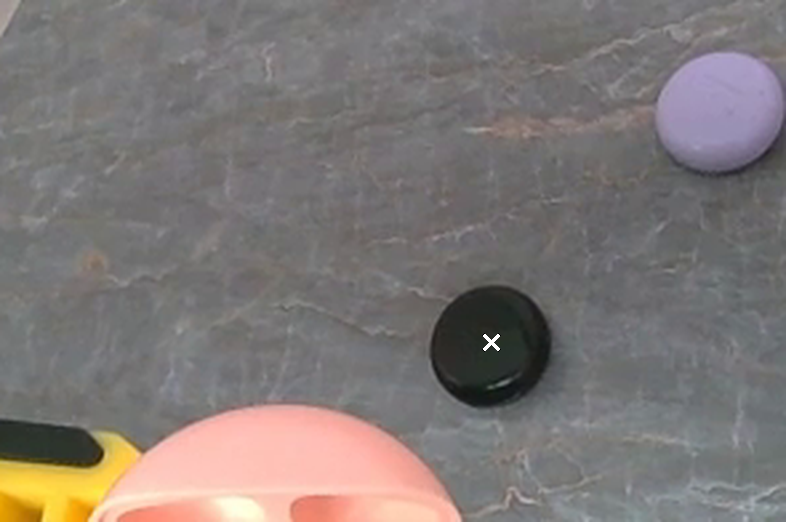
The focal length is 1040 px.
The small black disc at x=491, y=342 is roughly 4.8cm across.
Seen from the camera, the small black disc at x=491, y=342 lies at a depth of 40.8cm.
